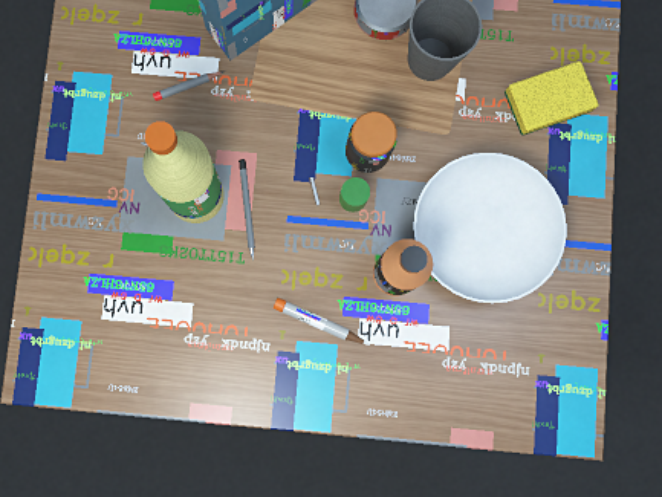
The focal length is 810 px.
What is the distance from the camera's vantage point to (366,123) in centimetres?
100.8

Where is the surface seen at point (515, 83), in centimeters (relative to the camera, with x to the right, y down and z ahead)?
(24.6, -22.0, 109.4)

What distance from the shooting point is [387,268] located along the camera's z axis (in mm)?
956

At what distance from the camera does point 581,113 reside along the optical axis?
110.7 centimetres

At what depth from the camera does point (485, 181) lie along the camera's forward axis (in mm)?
1089

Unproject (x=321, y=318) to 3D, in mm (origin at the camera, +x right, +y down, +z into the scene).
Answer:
(-12, 92, 1054)

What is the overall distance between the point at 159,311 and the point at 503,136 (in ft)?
1.703

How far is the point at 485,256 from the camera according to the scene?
3.561 ft

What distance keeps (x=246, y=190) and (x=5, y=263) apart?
3.512ft

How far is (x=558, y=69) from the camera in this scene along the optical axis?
1099mm

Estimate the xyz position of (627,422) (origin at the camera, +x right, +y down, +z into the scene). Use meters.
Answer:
(0.687, 0.405, 1.927)

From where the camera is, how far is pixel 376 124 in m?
1.008

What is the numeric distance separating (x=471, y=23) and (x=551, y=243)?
300 mm

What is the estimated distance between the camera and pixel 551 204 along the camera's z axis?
1.067 m

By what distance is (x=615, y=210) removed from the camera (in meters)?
1.991
